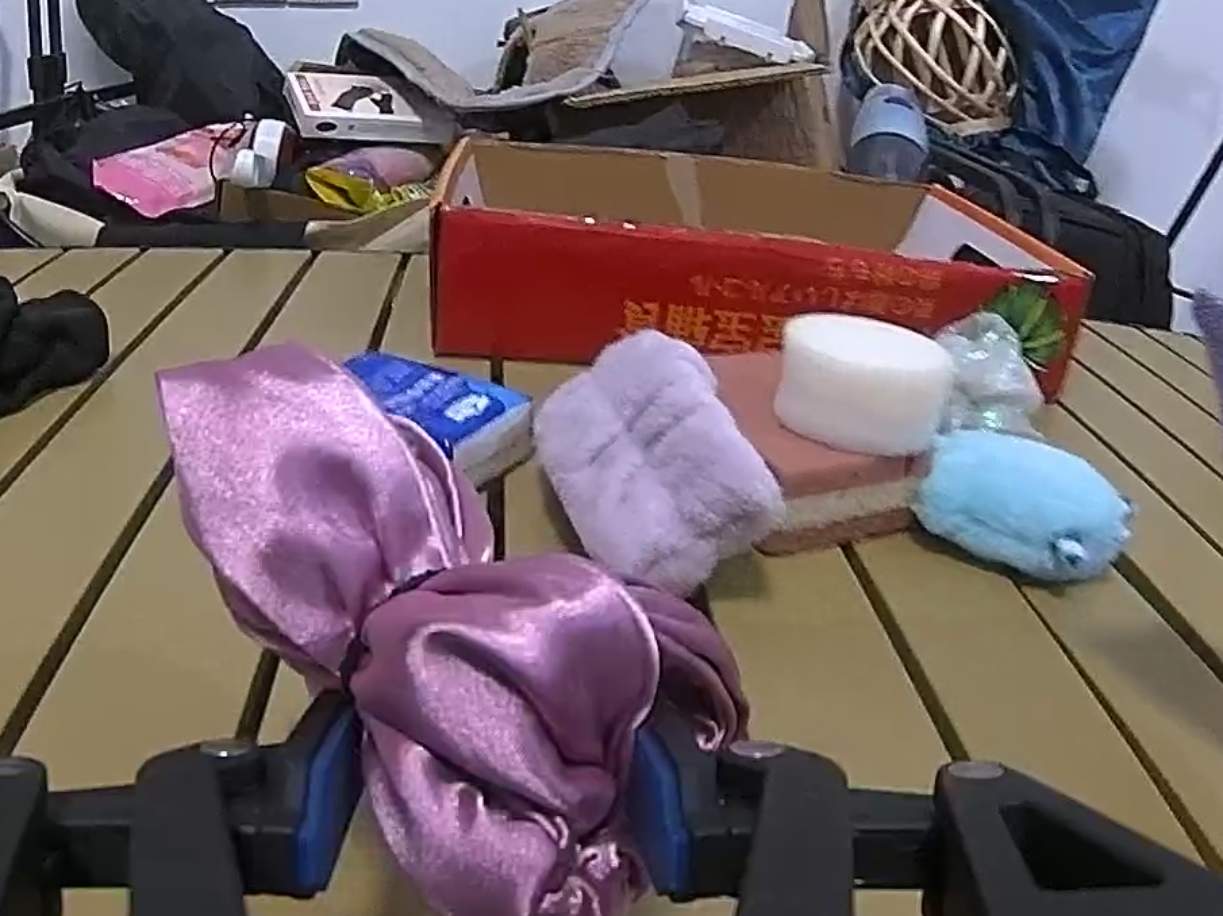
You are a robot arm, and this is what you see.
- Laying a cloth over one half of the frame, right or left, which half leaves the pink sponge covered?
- Right
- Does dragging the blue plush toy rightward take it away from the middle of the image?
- Yes
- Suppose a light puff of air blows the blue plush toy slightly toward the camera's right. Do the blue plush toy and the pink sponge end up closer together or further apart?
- Further apart
